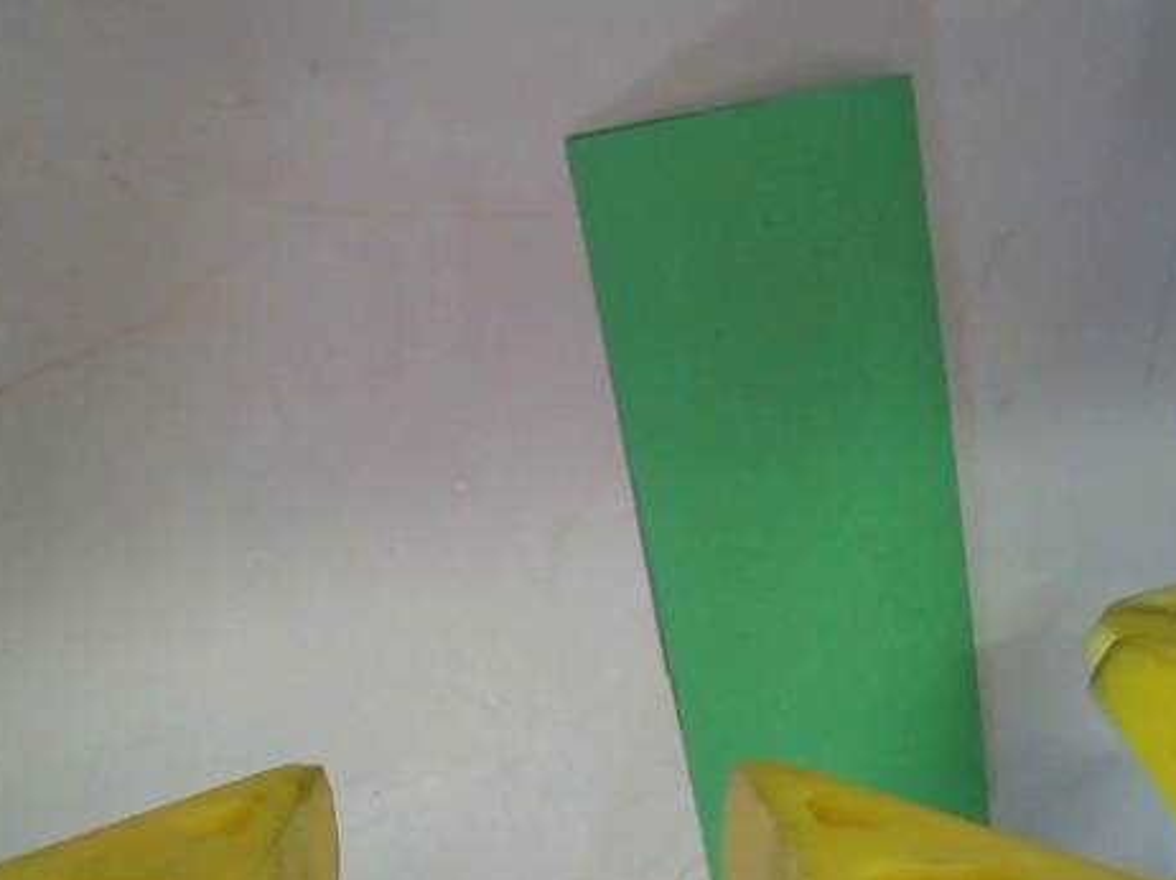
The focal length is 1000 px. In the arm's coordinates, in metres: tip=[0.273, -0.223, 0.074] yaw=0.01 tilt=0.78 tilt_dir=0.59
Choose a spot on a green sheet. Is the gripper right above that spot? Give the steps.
Green sheet: at (757, 235)
Where the gripper would land: (265, 682)
Error right in the picture ≈ 0.102 m
Error up in the picture ≈ 0.070 m
Picture right, in the arm's axes = (cos(yaw), sin(yaw)) = (cos(0.01), sin(0.01)) = (1.000, 0.010)
Picture up, in the arm's axes = (-sin(yaw), cos(yaw)) = (-0.010, 1.000)
Move = error right · picture right + error up · picture up = 0.102 · (1.000, 0.010) + 0.070 · (-0.010, 1.000) = (0.101, 0.071) m
Target = tip + move = (0.273, -0.223) + (0.101, 0.071) = (0.374, -0.152) m
Length of the move = √(0.101² + 0.071²) = 0.123 m
Lined up (within 0.02 m)? 0.123 ≥ 0.02, so no
